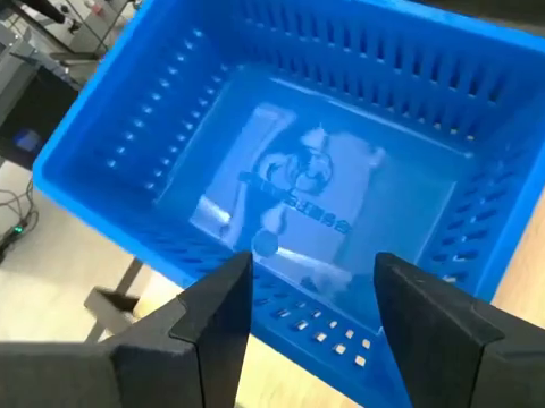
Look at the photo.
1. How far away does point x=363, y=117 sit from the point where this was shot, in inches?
Along the camera's viewing axis, point x=363, y=117 is 7.3 in out.
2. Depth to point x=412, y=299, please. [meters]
Measured from the camera, point x=412, y=299 is 0.079 m away.
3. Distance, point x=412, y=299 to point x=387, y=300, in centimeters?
From point x=412, y=299 to point x=387, y=300 it is 1.5 cm.
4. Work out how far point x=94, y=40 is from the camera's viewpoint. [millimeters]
In this image, the depth of point x=94, y=40 is roughly 2610 mm.
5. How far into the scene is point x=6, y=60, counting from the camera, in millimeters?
From the viewpoint of this photo, point x=6, y=60 is 1813 mm away.
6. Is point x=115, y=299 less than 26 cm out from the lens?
yes
